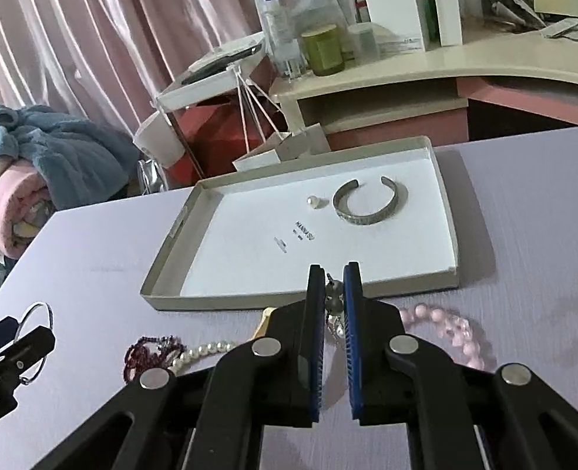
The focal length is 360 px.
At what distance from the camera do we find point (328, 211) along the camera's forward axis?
379 millimetres

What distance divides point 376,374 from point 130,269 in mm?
420

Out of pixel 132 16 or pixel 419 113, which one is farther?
pixel 132 16

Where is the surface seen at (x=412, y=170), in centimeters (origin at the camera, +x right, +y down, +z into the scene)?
(13.4, -6.9, 37.4)

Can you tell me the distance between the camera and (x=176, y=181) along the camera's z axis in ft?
3.02

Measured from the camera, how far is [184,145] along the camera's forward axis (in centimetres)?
79.4

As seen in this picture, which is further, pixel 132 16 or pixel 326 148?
pixel 132 16

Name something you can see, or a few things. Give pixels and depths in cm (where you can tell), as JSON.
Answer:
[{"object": "cluttered beige desk", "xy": [511, 54], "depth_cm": 53.2}, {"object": "silver cuff", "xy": [369, 202], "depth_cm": 36.4}, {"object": "shallow grey box lid", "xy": [444, 178]}, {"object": "small silver earring", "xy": [333, 296]}]

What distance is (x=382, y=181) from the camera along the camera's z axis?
37.2 cm

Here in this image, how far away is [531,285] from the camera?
0.23 m

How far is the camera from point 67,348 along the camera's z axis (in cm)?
36.5

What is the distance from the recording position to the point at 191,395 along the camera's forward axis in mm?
75

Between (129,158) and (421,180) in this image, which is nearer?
(421,180)

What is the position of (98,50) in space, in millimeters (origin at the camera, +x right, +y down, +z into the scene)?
(-675, -593, 999)

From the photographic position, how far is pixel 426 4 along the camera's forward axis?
605mm

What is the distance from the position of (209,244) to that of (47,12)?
1.26m

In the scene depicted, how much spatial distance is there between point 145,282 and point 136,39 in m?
0.92

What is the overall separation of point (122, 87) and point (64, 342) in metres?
0.98
